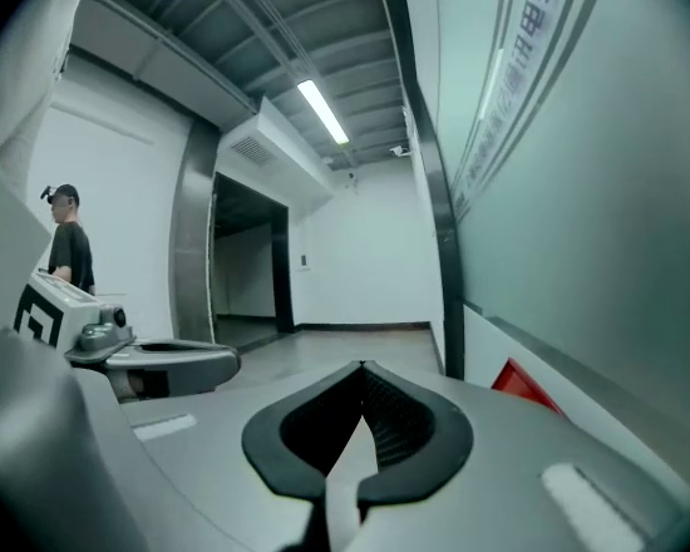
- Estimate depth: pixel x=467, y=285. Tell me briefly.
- That's 82.2 cm.
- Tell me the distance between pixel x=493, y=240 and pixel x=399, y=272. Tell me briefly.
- Estimated: 245.4 cm.
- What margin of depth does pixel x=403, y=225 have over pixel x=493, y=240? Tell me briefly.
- About 240.1 cm further away.
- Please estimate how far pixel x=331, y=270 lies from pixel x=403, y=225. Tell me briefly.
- I get 143.9 cm.
